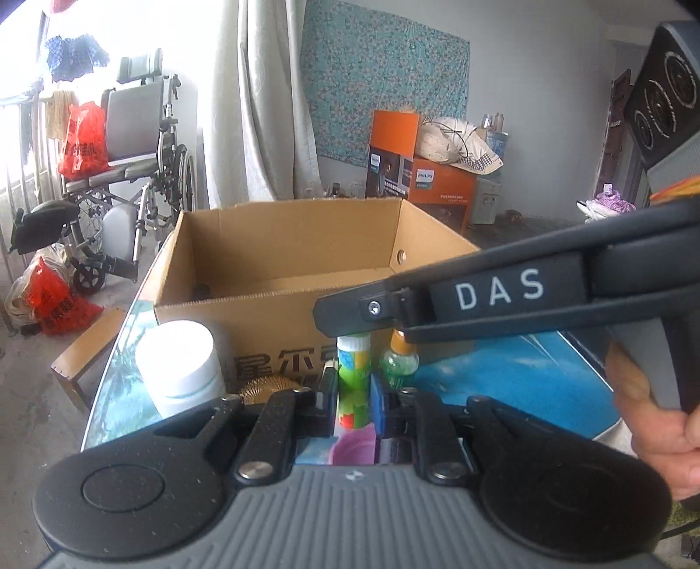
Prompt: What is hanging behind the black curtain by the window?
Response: The curtain is light grey, not black

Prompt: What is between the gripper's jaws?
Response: A slim, colourful tube with a white top

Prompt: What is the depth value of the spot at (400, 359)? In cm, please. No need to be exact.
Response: 26 centimeters.

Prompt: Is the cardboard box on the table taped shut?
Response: No, it's open

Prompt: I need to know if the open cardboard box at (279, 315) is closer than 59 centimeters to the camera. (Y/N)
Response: Y.

